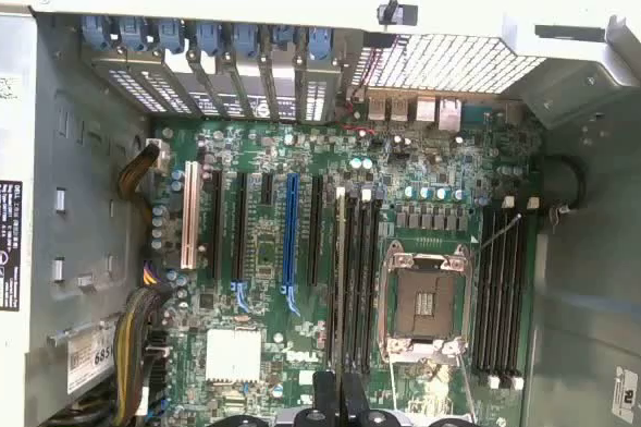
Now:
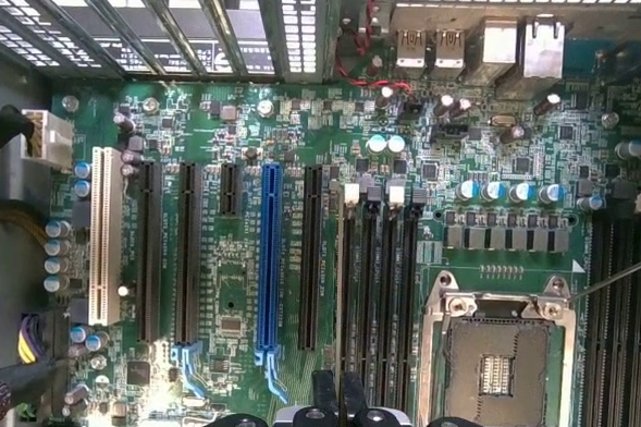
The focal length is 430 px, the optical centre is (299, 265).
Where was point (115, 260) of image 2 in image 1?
[195, 230]
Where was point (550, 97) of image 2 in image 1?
[457, 139]
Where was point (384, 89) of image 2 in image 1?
[360, 132]
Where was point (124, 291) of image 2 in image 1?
[202, 248]
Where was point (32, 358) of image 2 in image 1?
[156, 284]
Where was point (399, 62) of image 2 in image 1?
[370, 116]
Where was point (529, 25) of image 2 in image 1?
[441, 101]
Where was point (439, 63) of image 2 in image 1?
[393, 117]
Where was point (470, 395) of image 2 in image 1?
[409, 316]
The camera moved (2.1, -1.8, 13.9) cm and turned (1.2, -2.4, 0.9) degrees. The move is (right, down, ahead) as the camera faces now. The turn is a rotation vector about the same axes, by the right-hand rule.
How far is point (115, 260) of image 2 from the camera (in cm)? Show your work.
Same point in image 1: (195, 230)
Lens distortion: small
Without the rotation = (195, 230) rotated by (-1.2, 2.4, -0.9) degrees = (214, 241)
Disparity in x = 214 − 115 = 99 px
Pixels from centre = 214 − 299 = -85 px
Depth = (focal length × move right − pixels from centre × move ahead) / disparity = (430 × 2.1 − (-85) × 13.9) / 99 = (903 − (-1181.5)) / 99 = 2084.5 / 99 = 21.1 cm
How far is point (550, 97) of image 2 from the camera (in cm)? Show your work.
Same point in image 1: (457, 139)
Lens distortion: small
Without the rotation = (457, 139) rotated by (-1.2, 2.4, -0.9) degrees = (475, 144)
Disparity in x = 475 − 550 = -75 px
Pixels from centre = 475 − 299 = 176 px
Depth = (focal length × move right − pixels from centre × move ahead) / disparity = (430 × 2.1 − 176 × 13.9) / (-75) = (903 − 2446.4) / (-75) = -1543.4 / (-75) = 20.6 cm
